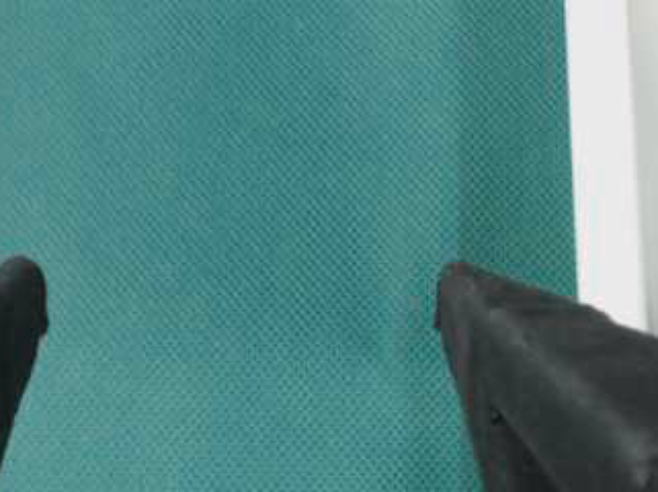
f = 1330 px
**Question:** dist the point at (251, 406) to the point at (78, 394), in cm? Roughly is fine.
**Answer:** 3

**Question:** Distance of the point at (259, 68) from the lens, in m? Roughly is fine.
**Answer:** 0.26

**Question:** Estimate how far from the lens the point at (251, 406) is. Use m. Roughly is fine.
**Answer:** 0.24

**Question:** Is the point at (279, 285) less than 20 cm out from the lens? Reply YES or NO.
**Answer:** NO

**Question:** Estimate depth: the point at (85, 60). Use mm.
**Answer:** 260

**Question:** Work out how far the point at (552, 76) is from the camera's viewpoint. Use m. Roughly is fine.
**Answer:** 0.26

